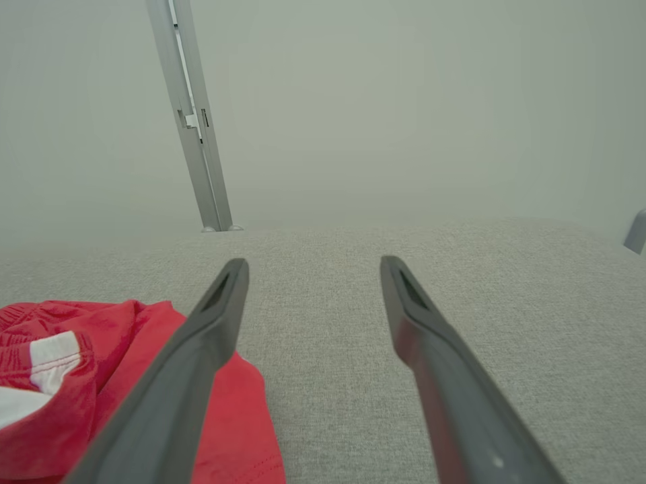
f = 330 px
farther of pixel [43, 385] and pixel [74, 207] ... pixel [74, 207]
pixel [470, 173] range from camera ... 28 in
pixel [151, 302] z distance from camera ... 12 in
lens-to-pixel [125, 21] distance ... 23 in
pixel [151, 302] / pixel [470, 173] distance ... 26 in
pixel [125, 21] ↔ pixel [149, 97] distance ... 5 in
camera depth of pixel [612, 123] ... 26 in
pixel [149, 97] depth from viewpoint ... 25 in
